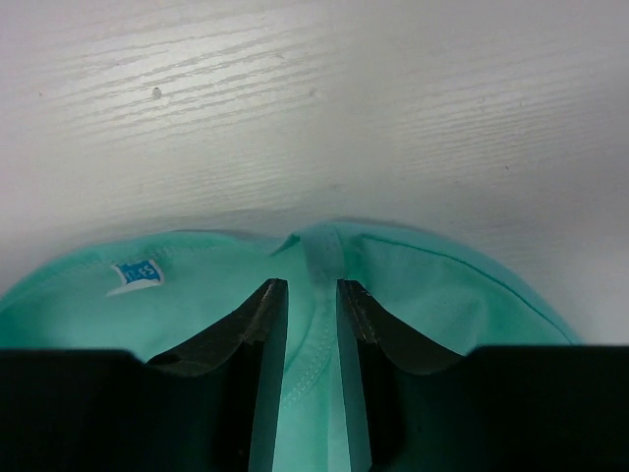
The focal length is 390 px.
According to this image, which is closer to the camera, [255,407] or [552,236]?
[255,407]

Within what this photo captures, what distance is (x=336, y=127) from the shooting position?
0.156 m

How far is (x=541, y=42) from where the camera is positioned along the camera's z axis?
13.9cm

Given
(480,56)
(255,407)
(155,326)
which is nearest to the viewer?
(255,407)

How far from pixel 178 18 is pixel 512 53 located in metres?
0.128

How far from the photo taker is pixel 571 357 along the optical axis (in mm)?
33

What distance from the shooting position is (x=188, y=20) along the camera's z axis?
151mm

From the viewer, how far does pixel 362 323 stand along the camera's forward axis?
96 millimetres

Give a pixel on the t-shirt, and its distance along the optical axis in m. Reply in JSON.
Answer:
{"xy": [442, 285], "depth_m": 0.164}

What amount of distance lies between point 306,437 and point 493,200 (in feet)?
0.467

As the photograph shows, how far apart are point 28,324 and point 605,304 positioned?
10.71 inches

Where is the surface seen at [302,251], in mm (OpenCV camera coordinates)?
(-4, 7, 164)

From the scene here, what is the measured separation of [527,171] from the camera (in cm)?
15.2

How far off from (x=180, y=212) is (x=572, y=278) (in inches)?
6.76

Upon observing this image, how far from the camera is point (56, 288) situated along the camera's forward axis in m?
0.187

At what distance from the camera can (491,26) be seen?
13.9cm

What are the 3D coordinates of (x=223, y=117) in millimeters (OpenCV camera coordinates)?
(-36, -48, 160)
